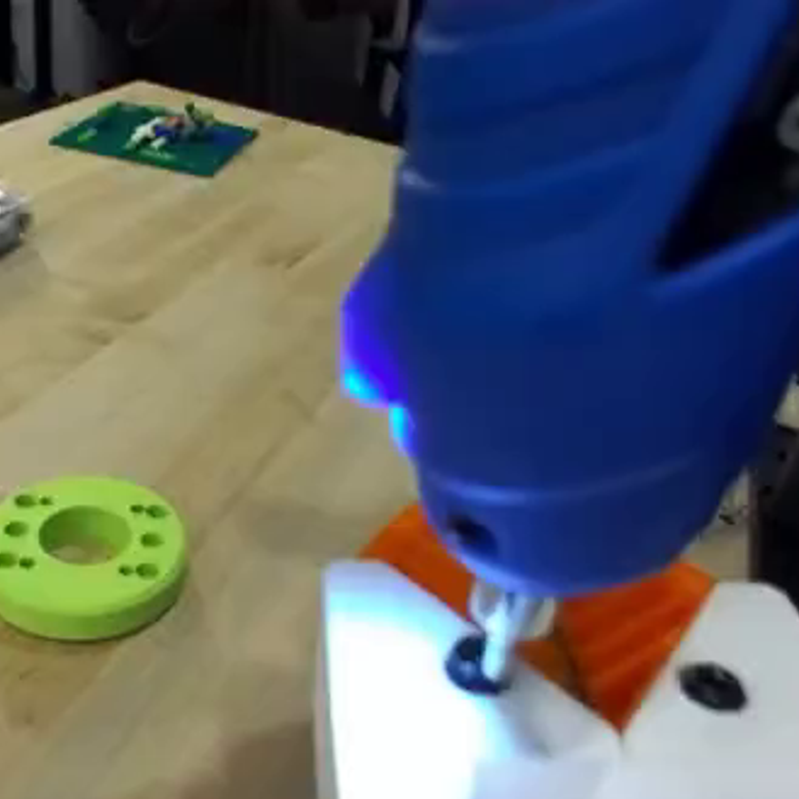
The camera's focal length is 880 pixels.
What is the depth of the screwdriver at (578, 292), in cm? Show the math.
Physical size ≈ 5.2 cm
Edges: (391, 225), (793, 369)
Size in pixels = √((793 - 391)² + (369 - 225)²) = 427 px
Distance from the camera = focal length × physical size / size in pixels = 880 × 5.2 / 427 = 10.7 cm
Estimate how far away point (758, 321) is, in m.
0.10
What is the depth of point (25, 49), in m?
2.33
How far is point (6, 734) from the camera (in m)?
0.31
